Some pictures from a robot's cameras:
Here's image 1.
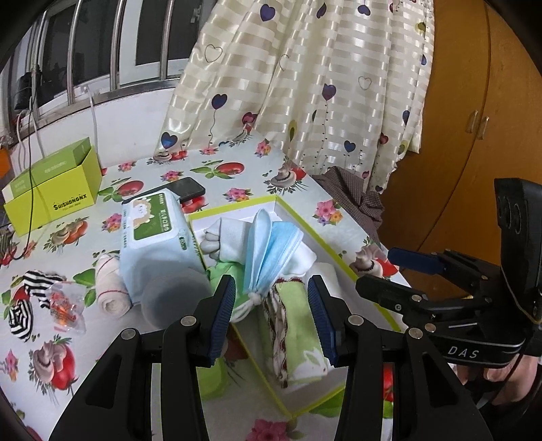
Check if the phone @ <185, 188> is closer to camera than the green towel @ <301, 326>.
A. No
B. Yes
A
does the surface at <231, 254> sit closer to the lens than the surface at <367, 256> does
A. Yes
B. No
A
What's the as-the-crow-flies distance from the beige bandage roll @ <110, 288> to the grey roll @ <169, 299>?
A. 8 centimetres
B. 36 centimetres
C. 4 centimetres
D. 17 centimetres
A
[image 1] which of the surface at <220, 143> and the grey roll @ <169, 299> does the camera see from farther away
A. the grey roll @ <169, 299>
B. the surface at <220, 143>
B
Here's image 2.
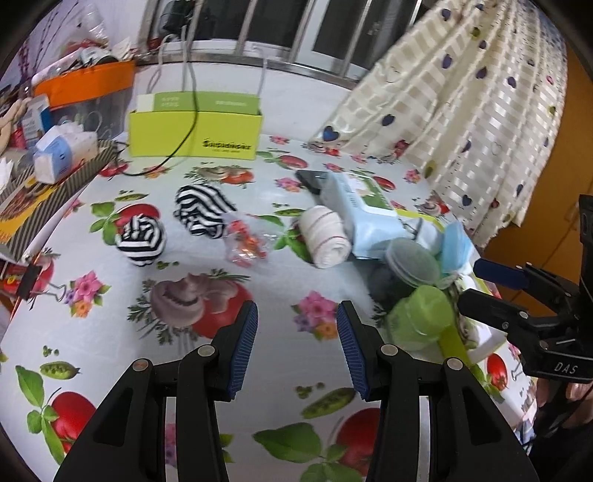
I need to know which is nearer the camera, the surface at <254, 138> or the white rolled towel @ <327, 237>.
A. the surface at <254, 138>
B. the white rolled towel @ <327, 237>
B
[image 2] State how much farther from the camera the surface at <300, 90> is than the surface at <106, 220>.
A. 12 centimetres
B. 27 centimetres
B
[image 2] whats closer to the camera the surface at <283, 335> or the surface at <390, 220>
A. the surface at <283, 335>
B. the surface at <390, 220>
A
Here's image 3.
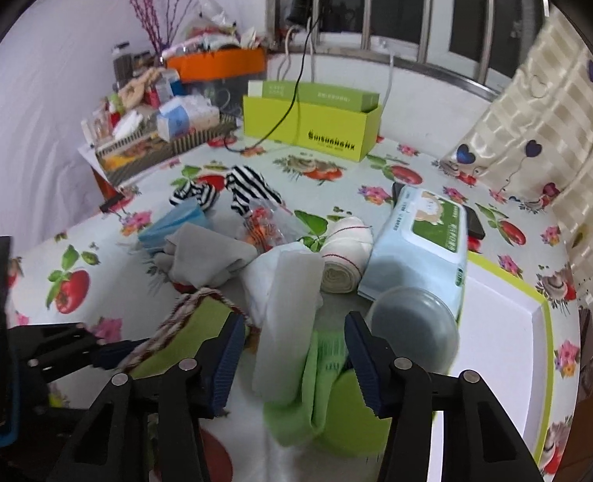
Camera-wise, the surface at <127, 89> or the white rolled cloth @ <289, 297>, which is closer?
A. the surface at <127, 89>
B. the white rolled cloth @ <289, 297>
B
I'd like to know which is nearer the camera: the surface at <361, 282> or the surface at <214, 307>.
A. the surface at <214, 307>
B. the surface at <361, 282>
A
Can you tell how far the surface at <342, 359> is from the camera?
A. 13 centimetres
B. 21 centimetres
A
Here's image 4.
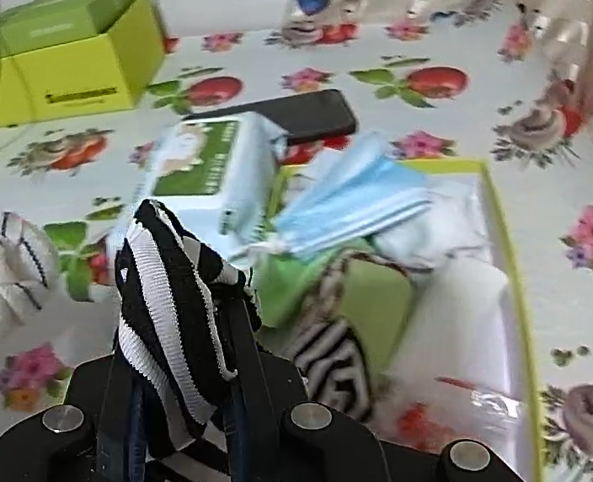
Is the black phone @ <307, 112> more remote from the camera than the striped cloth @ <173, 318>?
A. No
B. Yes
B
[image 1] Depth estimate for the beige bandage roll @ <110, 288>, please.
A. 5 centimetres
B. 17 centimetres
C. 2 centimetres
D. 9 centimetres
B
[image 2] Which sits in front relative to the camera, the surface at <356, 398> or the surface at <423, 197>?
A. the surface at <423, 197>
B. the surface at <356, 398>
B
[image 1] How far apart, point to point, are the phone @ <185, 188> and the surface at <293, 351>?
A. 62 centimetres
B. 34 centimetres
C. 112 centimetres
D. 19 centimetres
B
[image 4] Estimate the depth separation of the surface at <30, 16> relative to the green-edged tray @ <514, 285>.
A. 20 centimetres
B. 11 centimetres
A
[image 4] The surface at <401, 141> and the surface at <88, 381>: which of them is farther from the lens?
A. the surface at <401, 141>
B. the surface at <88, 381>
A
